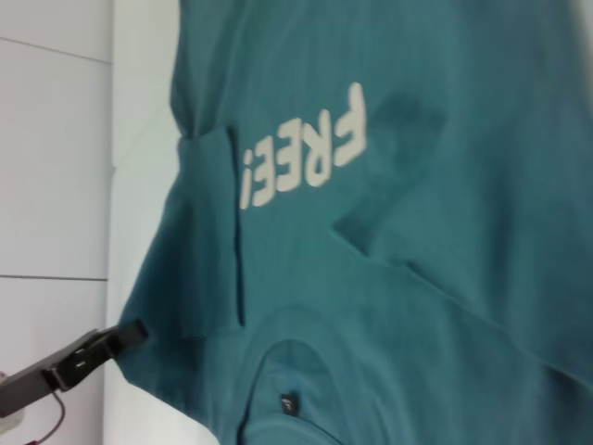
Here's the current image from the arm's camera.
Question: Can you measure the spot at (231,136) to the spot at (81,203) in inches?
Answer: The distance is about 21.4 inches.

Question: So how far is the spot at (234,314) from the spot at (506,142) in inches?
Answer: ~11.8 inches

Question: Depth reading at the spot at (231,136) in inches?
Answer: Approximately 20.2 inches.

Question: What's the camera depth reading for the spot at (506,142) in inches?
Answer: I'd say 9.0 inches.

Question: In three-dimensional space, how far apart are the spot at (470,35) and the spot at (267,349) in inches?
Answer: About 10.4 inches apart.

Question: Which is closer to the camera if you compare the spot at (81,203) and the spot at (470,35)?
Answer: The spot at (470,35), I think.

